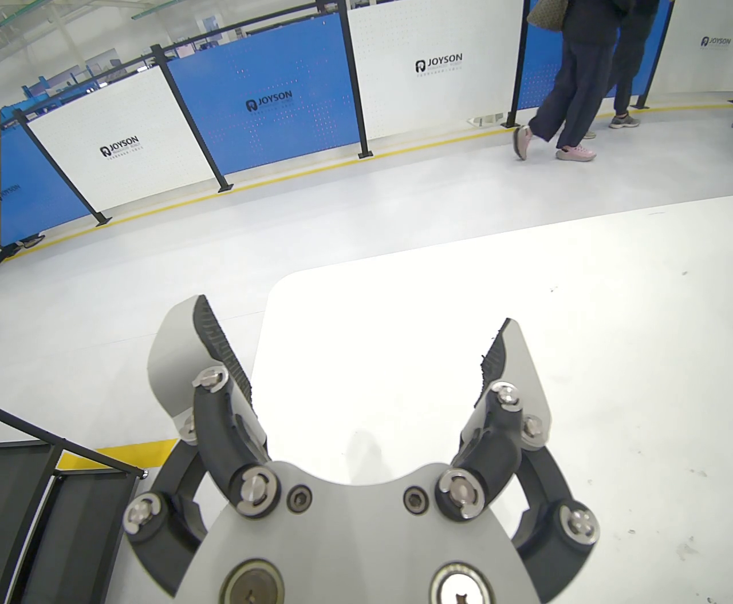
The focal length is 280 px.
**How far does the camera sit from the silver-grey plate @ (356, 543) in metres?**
0.05 m

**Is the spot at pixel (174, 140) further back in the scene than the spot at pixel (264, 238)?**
Yep

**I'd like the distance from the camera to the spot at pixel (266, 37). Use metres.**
1.90 m

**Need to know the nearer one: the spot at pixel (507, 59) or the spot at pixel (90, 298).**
The spot at pixel (90, 298)

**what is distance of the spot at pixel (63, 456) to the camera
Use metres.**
1.07 m

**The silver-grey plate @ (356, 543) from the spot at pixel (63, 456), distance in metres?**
1.73 m

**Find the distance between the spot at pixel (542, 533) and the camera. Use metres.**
0.06 m

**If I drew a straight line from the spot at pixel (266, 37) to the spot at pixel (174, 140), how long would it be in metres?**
1.13 m

